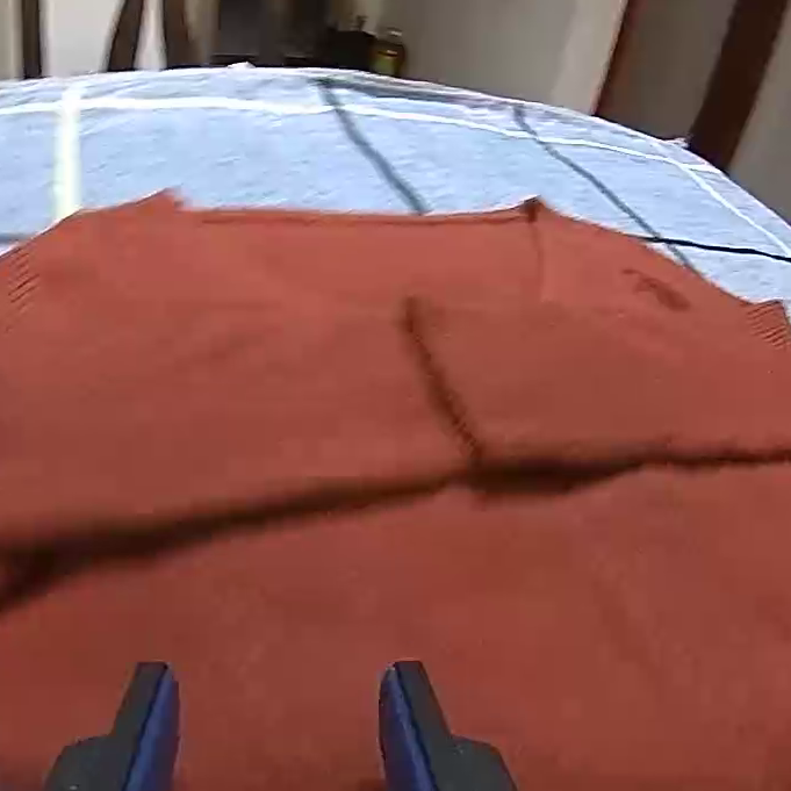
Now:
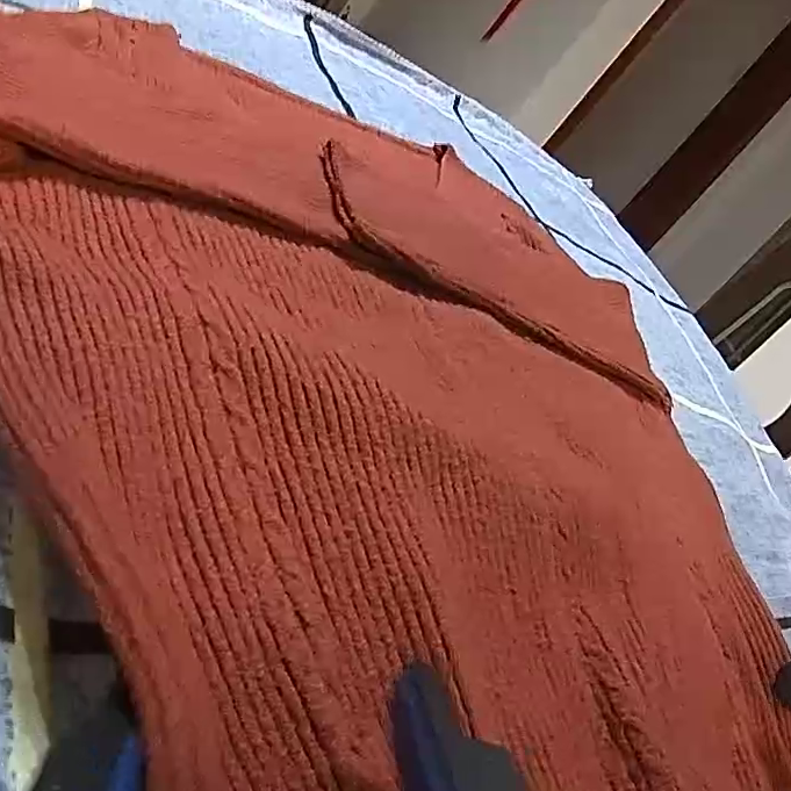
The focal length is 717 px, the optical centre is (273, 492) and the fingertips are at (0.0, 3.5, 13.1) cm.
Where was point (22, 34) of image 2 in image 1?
out of view
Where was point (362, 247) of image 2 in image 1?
[490, 471]
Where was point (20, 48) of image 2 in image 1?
out of view
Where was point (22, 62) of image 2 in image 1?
out of view
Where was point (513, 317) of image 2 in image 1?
[683, 454]
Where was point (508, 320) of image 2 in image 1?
[677, 461]
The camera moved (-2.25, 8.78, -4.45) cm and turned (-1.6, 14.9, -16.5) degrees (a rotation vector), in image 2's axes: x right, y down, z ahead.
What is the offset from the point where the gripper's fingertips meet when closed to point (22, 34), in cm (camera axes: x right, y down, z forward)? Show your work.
In image 1: out of view, so can't triangulate
Estimated depth ≈ 21.9 cm
Right of the camera ≈ -9.5 cm
Down from the camera ≈ -17.4 cm
Offset = (right, down, depth) - fingertips = (-9.5, -17.4, 21.9) - (0.0, 3.5, 13.1) = (-9.5, -20.9, 8.8) cm
Between the fingers? no
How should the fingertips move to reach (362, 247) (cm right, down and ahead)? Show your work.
In image 1: (490, 471)
Lens distortion: small
With the camera's turn undone = (490, 471) rotated by (1.6, -14.9, 16.5) degrees = (300, 486)
Parallax in y = 486 - 247 = 239 px
Pixels from centre = 486 - 492 = -6 px
Depth = (focal length * move down - pixels from centre * move ahead) / parallax = (717 * 8.78 - (-6) * (-4.45)) / 239 = (6295.26 - 26.7) / 239 = 6268.56 / 239 = 26.2 cm
Right of the camera ≈ 3.4 cm
Down from the camera ≈ -9.4 cm
Offset = (right, down, depth) - fingertips = (3.4, -9.4, 26.2) - (0.0, 3.5, 13.1) = (3.4, -12.9, 13.1) cm
Between the fingers? no
